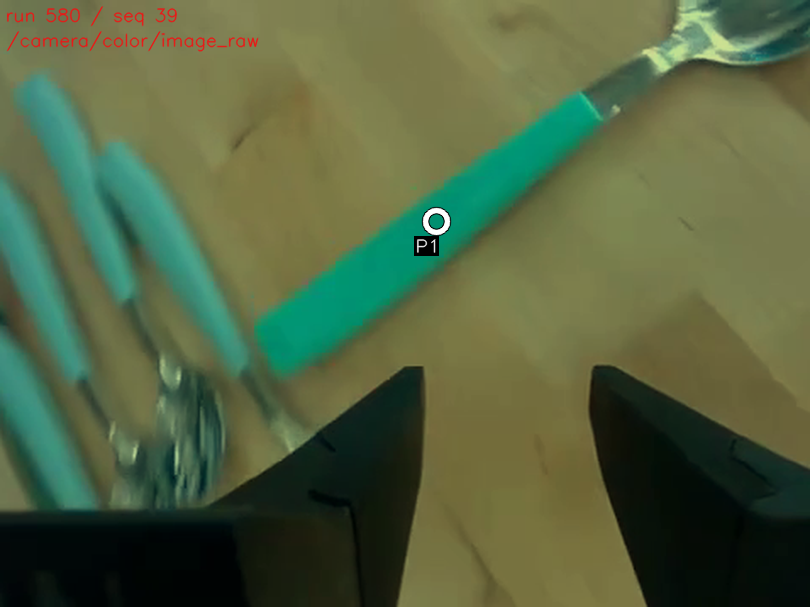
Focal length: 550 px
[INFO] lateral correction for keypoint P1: left
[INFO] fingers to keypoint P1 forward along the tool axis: 5 centimeters
